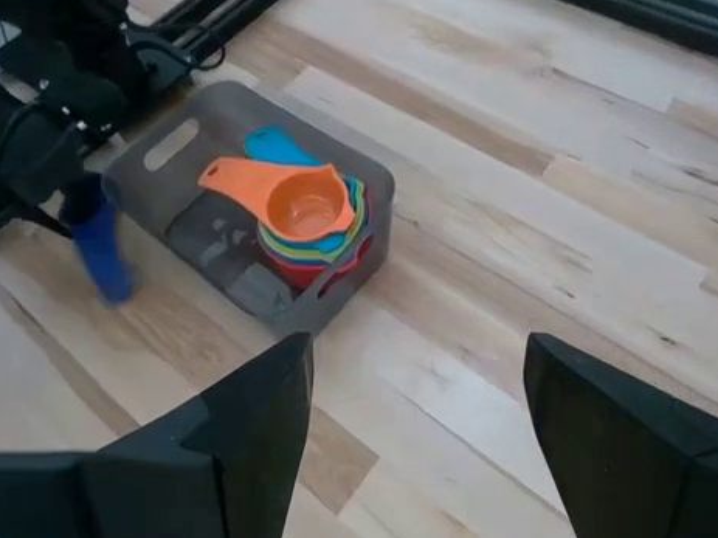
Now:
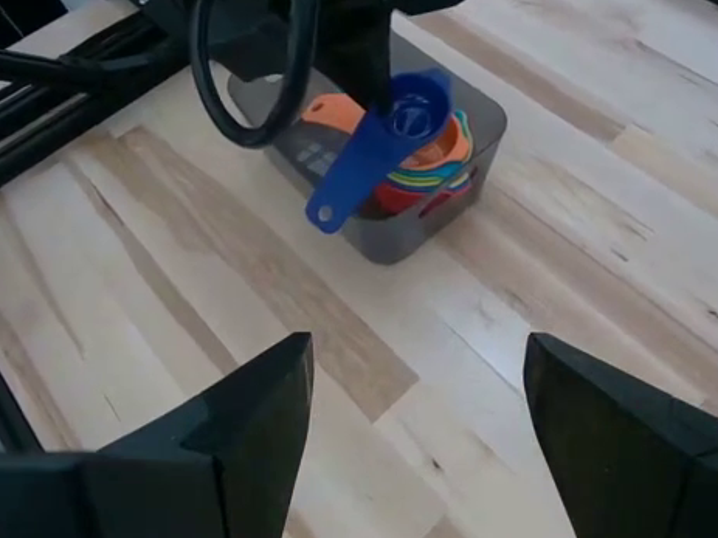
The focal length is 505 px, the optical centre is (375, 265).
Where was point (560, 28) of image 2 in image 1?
[476, 63]
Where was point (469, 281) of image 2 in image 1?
[418, 342]
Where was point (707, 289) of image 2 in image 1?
[657, 315]
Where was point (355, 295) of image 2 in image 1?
hidden
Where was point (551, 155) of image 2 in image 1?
[484, 196]
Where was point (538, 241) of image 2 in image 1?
[483, 288]
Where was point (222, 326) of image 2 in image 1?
hidden
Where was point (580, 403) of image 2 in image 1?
on the gripper
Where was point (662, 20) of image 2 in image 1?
[574, 44]
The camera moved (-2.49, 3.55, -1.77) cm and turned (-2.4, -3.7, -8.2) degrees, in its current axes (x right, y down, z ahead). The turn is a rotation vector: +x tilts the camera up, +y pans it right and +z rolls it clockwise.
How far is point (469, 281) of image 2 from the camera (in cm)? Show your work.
Match in image 1: (418, 342)
Lens distortion: small
Without the rotation = (418, 342) rotated by (2.4, 3.7, 8.2) degrees = (441, 329)
Parallax in y = 329 - 281 = 48 px
Pixels from centre = 329 - 265 = 64 px
Depth = (focal length * move down - pixels from centre * move ahead) / parallax = (505 * 3.55 - 64 * (-1.77)) / 48 = (1792.75 - (-113.28)) / 48 = 1906.03 / 48 = 39.7 cm
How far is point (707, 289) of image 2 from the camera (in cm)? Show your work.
Match in image 1: (657, 315)
Lens distortion: small
Without the rotation = (657, 315) rotated by (2.4, 3.7, 8.2) degrees = (691, 339)
Parallax in y = 339 - 289 = 50 px
Pixels from centre = 339 - 265 = 74 px
Depth = (focal length * move down - pixels from centre * move ahead) / parallax = (505 * 3.55 - 74 * (-1.77)) / 50 = (1792.75 - (-130.98)) / 50 = 1923.73 / 50 = 38.5 cm
